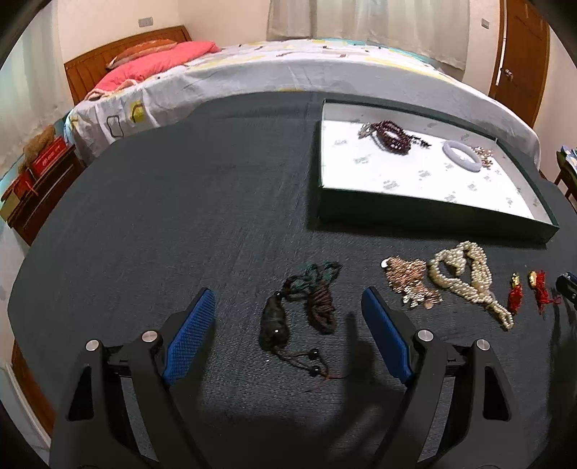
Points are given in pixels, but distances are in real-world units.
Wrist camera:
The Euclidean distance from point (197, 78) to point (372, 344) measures 721 mm.
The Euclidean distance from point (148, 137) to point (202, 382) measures 415 mm.
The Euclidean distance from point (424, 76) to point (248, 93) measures 453 mm.
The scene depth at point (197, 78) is 496 mm.
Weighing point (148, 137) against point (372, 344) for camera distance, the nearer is point (372, 344).
